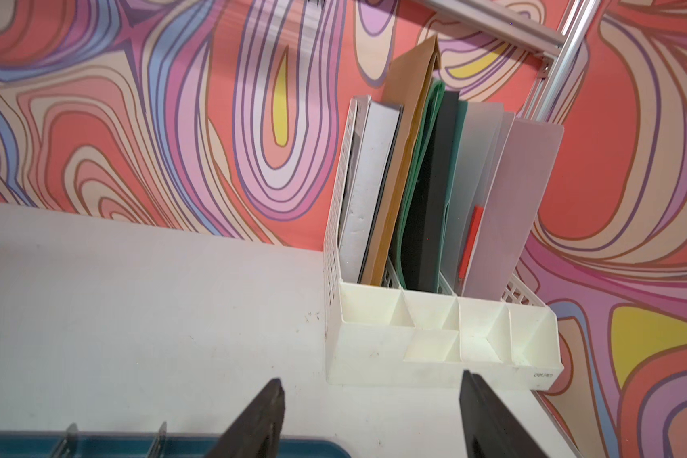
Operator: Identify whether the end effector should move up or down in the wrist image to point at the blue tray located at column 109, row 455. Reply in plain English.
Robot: The answer is down.
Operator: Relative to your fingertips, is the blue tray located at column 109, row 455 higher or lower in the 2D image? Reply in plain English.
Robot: In the 2D image, the blue tray located at column 109, row 455 appears lower than the fingertips.
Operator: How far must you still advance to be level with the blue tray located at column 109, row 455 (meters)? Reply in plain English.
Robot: Roughly 0.054 m ahead of the tips.
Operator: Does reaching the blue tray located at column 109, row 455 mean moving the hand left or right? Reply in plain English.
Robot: Left!
